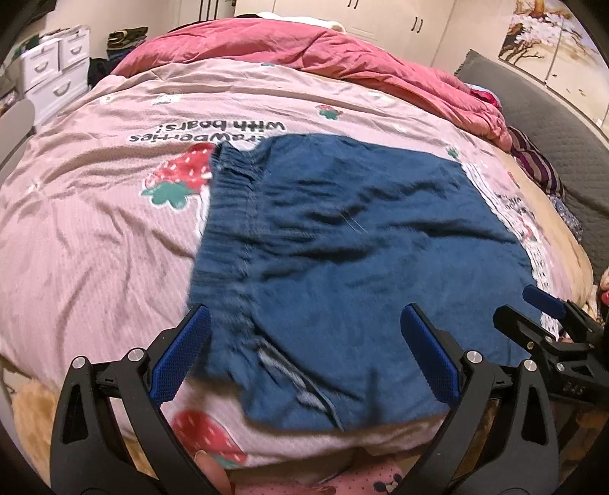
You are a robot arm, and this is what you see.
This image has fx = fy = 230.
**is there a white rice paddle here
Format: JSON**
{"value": false}

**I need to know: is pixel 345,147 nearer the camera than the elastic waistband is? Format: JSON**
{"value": false}

